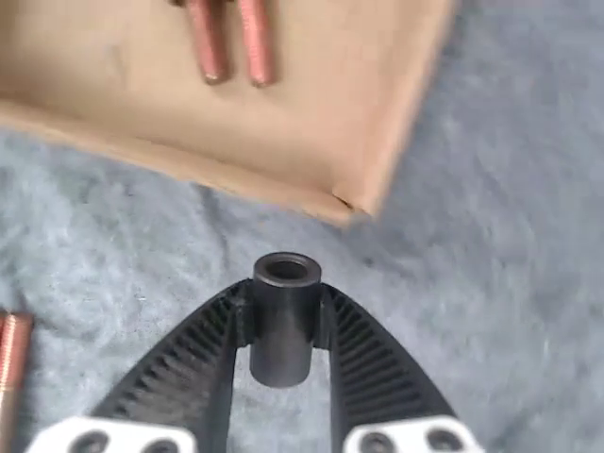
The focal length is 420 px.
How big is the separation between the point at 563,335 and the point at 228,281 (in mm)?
142

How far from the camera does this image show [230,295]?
121mm

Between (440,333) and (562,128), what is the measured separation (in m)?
0.096

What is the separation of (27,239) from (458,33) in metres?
0.186

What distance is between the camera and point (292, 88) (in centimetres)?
16.2

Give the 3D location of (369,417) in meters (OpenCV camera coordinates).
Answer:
(0.011, 0.037, 0.082)

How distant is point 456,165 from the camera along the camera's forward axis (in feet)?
0.556

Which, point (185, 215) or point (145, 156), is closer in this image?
point (145, 156)

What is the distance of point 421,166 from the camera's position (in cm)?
16.9

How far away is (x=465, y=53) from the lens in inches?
6.50

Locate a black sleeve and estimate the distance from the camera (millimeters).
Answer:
(284, 331), 118 millimeters

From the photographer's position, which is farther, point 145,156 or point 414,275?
point 414,275

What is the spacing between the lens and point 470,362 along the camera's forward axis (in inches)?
7.11

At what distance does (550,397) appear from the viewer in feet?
0.602

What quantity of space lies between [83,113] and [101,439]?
0.129 meters

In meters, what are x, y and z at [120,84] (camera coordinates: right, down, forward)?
(-0.072, -0.053, 0.160)

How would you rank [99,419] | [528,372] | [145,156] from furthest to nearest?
[528,372]
[145,156]
[99,419]

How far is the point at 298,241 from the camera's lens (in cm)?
17.1
